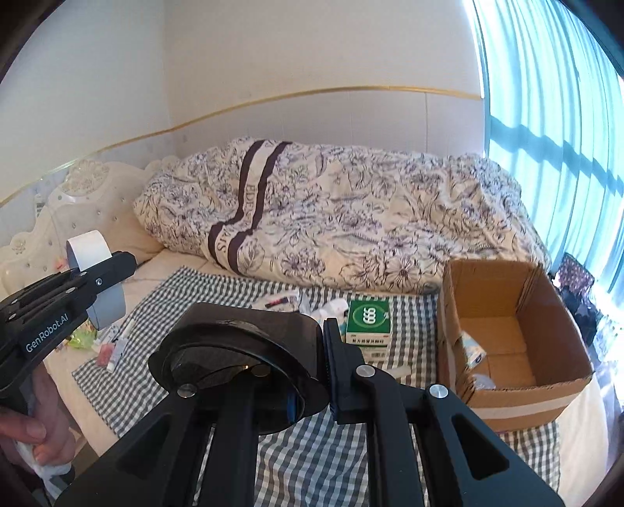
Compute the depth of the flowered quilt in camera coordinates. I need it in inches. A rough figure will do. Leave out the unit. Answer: 29
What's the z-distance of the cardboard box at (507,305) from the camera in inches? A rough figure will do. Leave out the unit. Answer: 15
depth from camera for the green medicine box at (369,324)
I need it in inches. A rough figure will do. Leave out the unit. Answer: 16
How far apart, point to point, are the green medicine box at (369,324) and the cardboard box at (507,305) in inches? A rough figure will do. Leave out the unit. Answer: 13
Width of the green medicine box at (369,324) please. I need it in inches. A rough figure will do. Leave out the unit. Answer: 3
